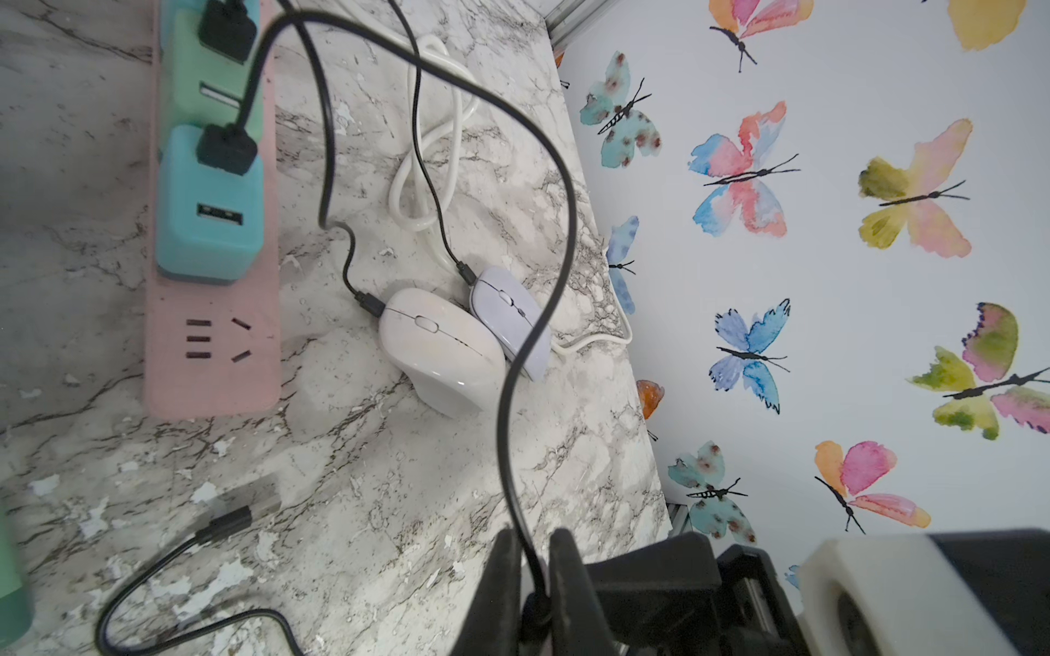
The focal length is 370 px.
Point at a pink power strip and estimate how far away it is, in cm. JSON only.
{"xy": [213, 329], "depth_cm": 15.7}
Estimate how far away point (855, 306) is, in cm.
43.0
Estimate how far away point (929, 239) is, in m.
0.386
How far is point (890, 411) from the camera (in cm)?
42.7
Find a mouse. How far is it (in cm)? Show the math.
Pixel: (439, 345)
Opposite edges: (416, 391), (468, 314)
Apparent span = √((468 − 416)² + (391 − 314)²) = 93 px
Real span ≈ 6.2 cm
Distance from the camera = focal length × real span ÷ apparent span = 370 × 6.2 ÷ 93 = 24.7 cm
